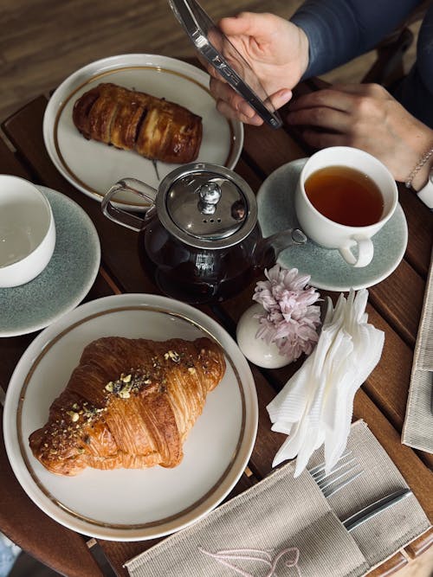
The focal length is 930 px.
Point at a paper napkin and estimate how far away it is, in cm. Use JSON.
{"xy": [327, 384], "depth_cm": 76.1}
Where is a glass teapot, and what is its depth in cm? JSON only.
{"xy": [200, 232], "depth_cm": 75.7}
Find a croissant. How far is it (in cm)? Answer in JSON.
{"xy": [129, 404], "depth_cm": 77.2}
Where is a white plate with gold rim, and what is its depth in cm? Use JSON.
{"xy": [114, 161], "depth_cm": 94.7}
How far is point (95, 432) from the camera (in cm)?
76.2
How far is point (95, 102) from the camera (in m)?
0.94
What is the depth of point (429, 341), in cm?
88.4
